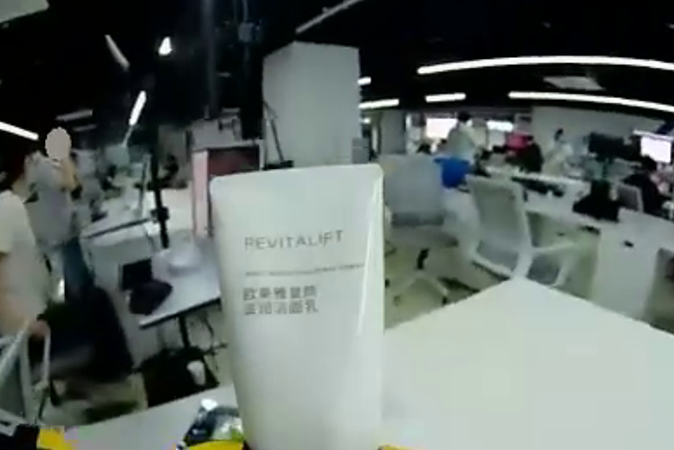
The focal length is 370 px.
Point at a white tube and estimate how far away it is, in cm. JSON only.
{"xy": [300, 415], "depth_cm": 8.4}
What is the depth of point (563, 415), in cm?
43.1
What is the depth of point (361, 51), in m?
4.495
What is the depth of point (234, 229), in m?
0.081
